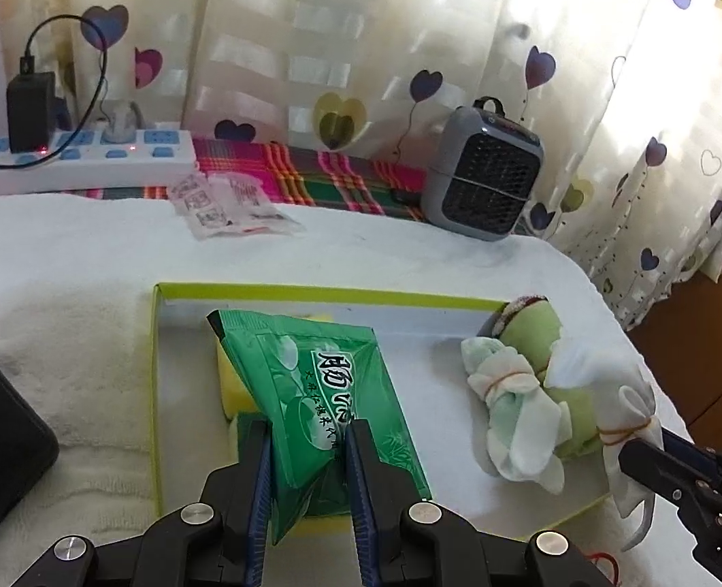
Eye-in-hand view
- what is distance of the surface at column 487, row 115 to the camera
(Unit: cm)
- 37.2 centimetres.
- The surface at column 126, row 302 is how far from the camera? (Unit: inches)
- 8.2 inches.
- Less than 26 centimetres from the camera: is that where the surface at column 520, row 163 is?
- No.
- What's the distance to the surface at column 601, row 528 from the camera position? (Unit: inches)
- 8.4 inches.
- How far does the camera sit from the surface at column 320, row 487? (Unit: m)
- 0.109 metres.
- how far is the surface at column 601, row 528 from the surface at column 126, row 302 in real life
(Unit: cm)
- 33.0 centimetres.
